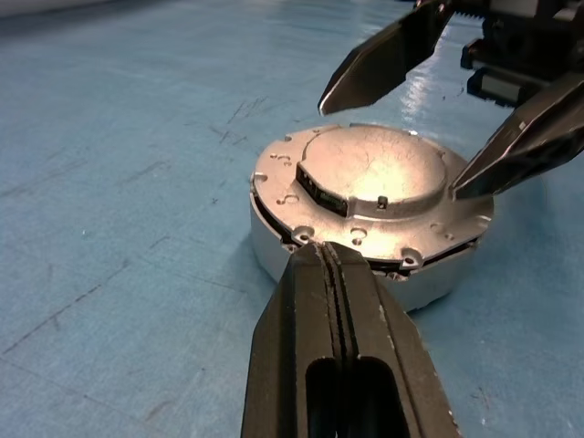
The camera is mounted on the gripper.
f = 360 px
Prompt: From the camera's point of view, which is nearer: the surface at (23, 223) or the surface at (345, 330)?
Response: The surface at (345, 330).

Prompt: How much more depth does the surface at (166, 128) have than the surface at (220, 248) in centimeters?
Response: 8.6 cm.

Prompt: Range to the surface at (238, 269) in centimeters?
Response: 15.3 cm.

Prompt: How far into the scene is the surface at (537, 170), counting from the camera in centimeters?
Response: 12.3 cm.

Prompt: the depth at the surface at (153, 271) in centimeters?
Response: 15.1 cm.

